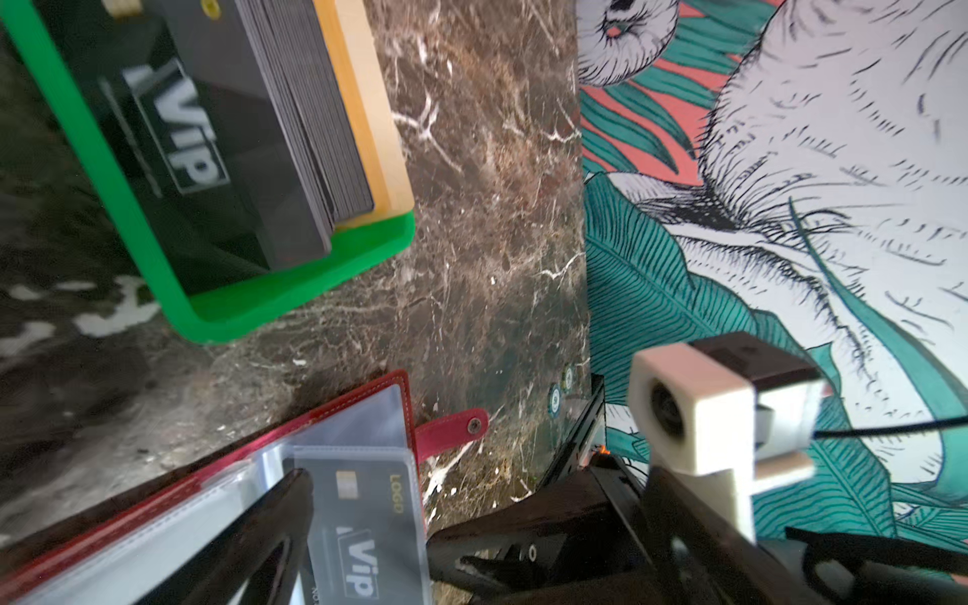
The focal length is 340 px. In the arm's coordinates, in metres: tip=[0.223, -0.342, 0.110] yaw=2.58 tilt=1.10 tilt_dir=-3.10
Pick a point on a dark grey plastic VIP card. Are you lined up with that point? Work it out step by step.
Dark grey plastic VIP card: at (368, 559)
Where the gripper would land if lowered straight down: (286, 432)
Error right in the image ≈ 0.015 m
Error up in the image ≈ -0.044 m
Image right, in the arm's axes = (cos(yaw), sin(yaw)) = (cos(2.58), sin(2.58)) = (-0.846, 0.533)
Image up, in the arm's axes = (-sin(yaw), cos(yaw)) = (-0.533, -0.846)
Move = error right · image right + error up · image up = 0.015 · (-0.846, 0.533) + (-0.044) · (-0.533, -0.846) = (0.011, 0.045) m
New position = tip + move = (0.223, -0.342) + (0.011, 0.045) = (0.234, -0.297) m
Distance to move = √(0.011² + 0.045²) = 0.046 m
Lined up (within 0.02 m)? 0.046 ≥ 0.02, so no
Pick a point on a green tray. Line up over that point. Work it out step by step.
Green tray: at (223, 313)
Where the gripper would land if lowered straight down: (286, 432)
Error right in the image ≈ -0.037 m
Error up in the image ≈ 0.045 m
Image right, in the arm's axes = (cos(yaw), sin(yaw)) = (cos(2.58), sin(2.58)) = (-0.846, 0.533)
Image up, in the arm's axes = (-sin(yaw), cos(yaw)) = (-0.533, -0.846)
Move = error right · image right + error up · image up = -0.037 · (-0.846, 0.533) + 0.045 · (-0.533, -0.846) = (0.007, -0.058) m
New position = tip + move = (0.223, -0.342) + (0.007, -0.058) = (0.230, -0.400) m
Distance to move = √(0.007² + (-0.058)²) = 0.058 m
Lined up before moving (within 0.02 m)? 0.058 ≥ 0.02, so no
